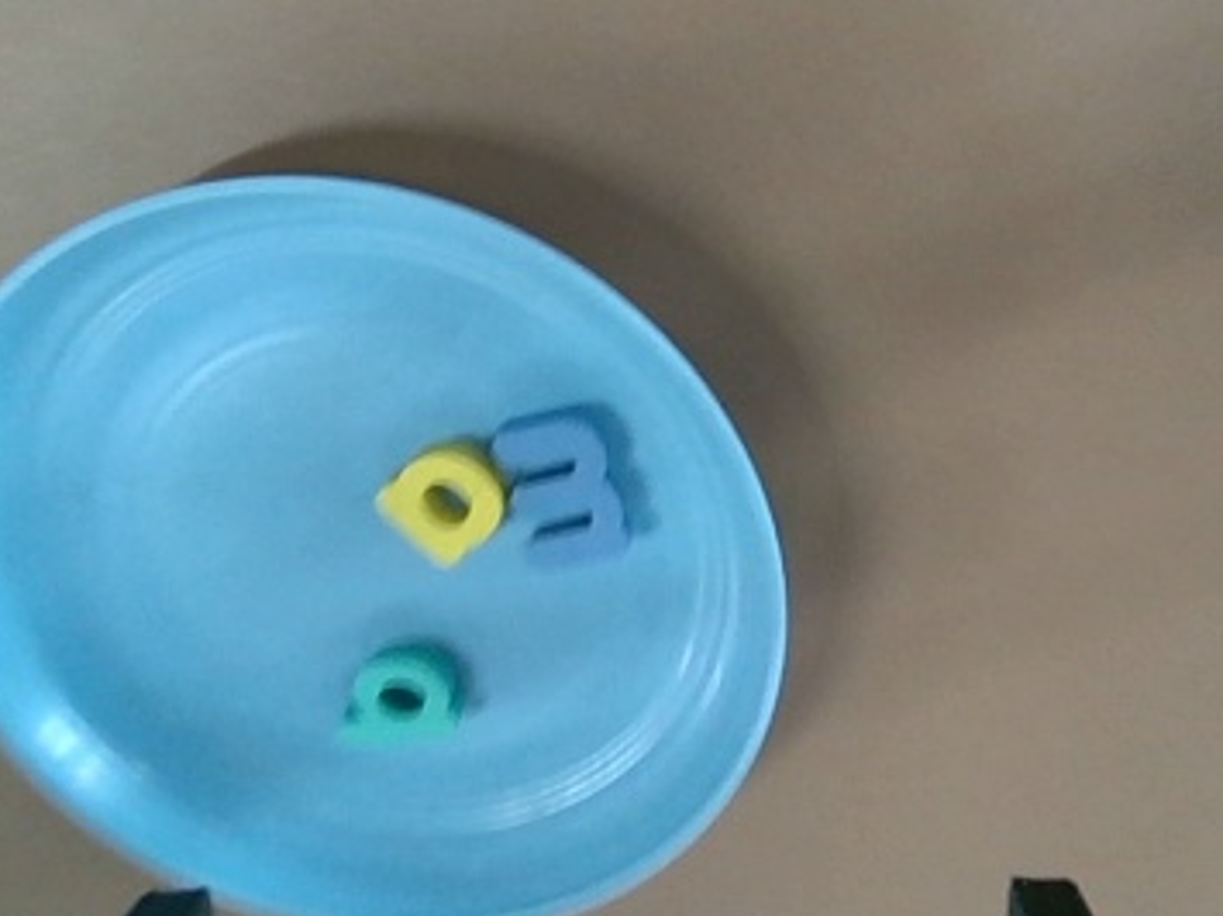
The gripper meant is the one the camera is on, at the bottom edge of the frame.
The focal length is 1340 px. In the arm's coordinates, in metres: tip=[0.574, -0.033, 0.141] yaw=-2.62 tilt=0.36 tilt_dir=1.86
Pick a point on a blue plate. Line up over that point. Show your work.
Blue plate: pixel (108, 528)
Spot straight below the gripper: (704, 431)
Gap right in the image ≈ -0.144 m
Gap up in the image ≈ -0.032 m
Image right, in the arm's axes = (cos(yaw), sin(yaw)) = (cos(-2.62), sin(-2.62)) = (-0.867, -0.498)
Image up, in the arm's axes = (-sin(yaw), cos(yaw)) = (0.498, -0.867)
Move = gap right × image right + gap up × image up = -0.144 × (-0.867, -0.498) + (-0.032) × (0.498, -0.867) = (0.109, 0.099) m
New position = tip + move = (0.574, -0.033) + (0.109, 0.099) = (0.683, 0.066) m
Distance to move = √(0.109² + 0.099²) = 0.147 m
Lined up before the move (within 0.02 m)? 0.147 ≥ 0.02, so no
